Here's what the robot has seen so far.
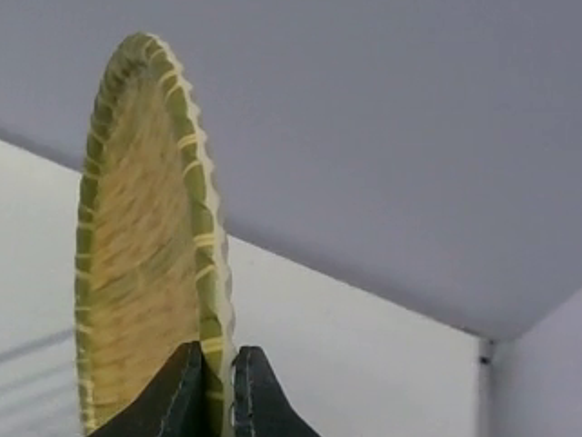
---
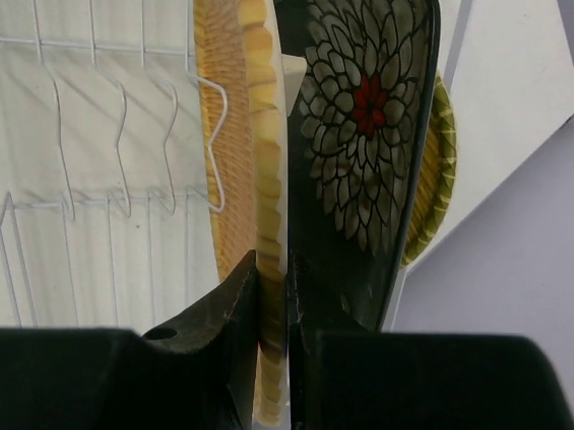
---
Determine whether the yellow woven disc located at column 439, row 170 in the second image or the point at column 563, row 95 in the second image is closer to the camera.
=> The yellow woven disc located at column 439, row 170 in the second image, by the look of it.
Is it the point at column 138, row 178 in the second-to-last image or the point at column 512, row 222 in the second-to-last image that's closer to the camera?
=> The closer one is the point at column 138, row 178 in the second-to-last image.
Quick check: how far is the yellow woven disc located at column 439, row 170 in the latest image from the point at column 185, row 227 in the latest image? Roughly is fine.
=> Around 22 centimetres, point to point.
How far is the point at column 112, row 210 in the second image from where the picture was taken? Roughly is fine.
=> Depth: 32 centimetres.
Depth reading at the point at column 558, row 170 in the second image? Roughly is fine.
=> Its depth is about 49 centimetres.
